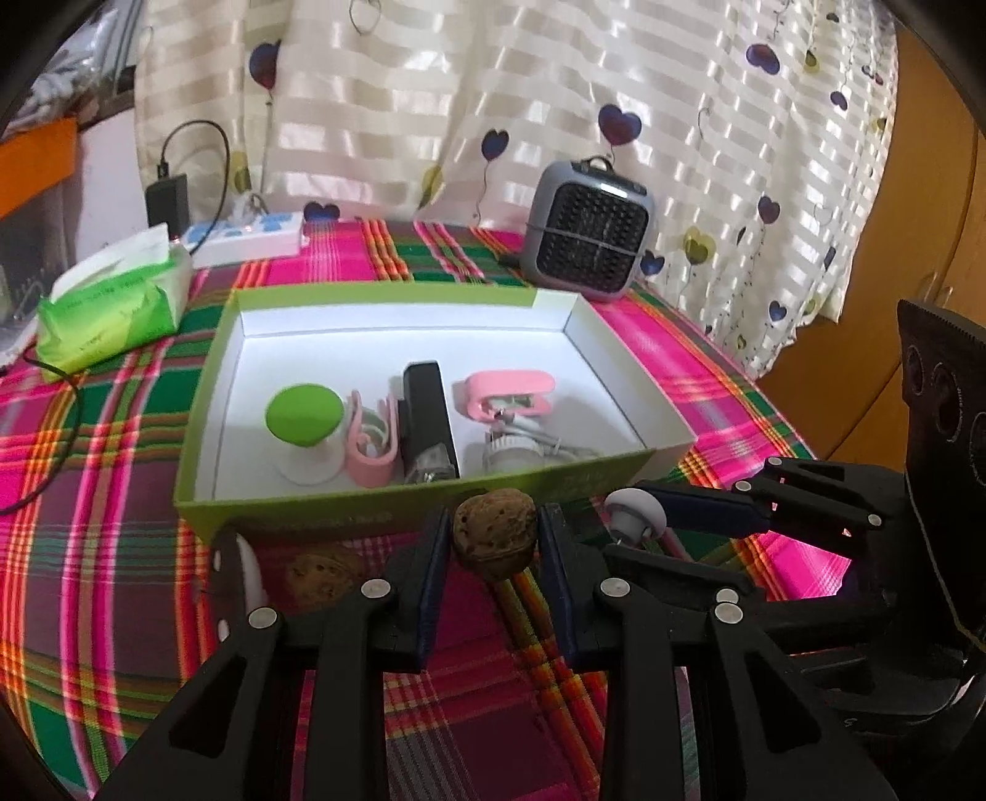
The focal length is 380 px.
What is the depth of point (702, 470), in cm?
22.3
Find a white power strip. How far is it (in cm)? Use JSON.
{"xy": [272, 235], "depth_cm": 28.1}
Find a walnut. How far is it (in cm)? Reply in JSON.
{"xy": [494, 532], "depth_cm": 10.7}
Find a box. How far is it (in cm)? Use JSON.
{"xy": [347, 337], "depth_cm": 22.7}
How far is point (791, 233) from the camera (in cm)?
55.3
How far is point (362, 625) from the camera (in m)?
0.065
